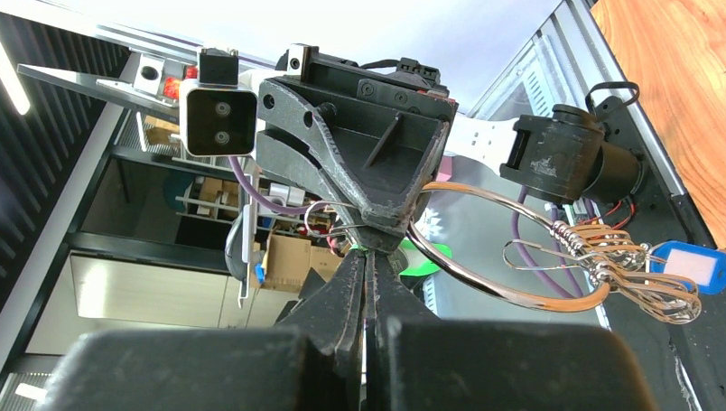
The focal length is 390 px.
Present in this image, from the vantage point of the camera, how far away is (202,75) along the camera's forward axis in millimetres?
224

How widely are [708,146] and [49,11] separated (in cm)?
85.6

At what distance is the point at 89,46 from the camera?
382.4cm

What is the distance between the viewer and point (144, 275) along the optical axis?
12.602ft

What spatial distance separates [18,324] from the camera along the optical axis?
125.89 inches

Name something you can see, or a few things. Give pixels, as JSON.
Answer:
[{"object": "blue tag", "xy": [687, 263]}, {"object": "large chrome keyring", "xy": [490, 286]}]

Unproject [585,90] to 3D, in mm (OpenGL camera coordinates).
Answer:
(290, 150, -499)

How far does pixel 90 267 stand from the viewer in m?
3.734

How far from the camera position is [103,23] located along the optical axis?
60.4 cm

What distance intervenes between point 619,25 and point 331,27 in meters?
0.398

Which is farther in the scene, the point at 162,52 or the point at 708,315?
the point at 162,52

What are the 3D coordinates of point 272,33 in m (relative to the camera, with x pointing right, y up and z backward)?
(-0.146, 0.277, -0.624)

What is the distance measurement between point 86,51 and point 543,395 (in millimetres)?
4858

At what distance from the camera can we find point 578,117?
0.353 metres

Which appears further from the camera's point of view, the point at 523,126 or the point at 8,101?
the point at 8,101

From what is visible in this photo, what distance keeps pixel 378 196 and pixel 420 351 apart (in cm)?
10.8

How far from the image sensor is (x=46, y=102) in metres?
3.300

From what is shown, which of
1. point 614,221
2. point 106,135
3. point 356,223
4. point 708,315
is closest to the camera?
point 356,223
